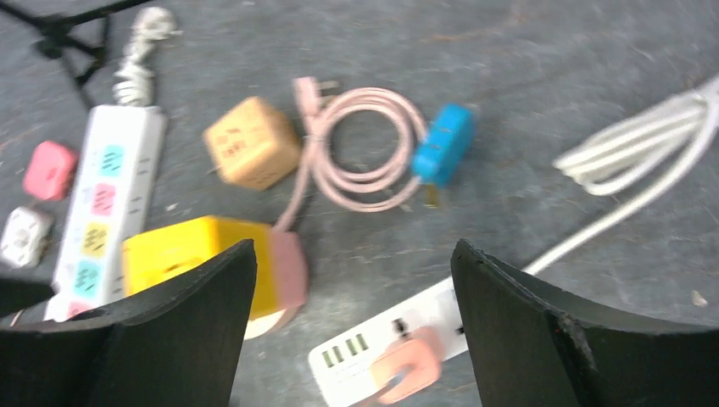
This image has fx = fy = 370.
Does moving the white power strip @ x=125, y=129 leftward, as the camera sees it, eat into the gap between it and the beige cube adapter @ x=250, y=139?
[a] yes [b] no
b
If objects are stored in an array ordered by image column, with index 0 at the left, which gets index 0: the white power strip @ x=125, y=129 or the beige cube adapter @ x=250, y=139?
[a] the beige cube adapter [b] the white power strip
b
